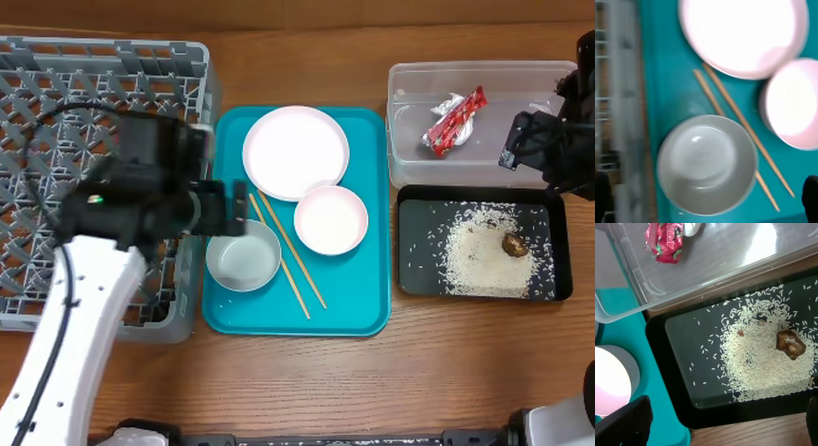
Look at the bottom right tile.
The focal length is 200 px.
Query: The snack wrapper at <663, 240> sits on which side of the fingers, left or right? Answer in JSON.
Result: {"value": "left"}
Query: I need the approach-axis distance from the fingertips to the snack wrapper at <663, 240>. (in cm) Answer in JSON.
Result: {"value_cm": 19.7}
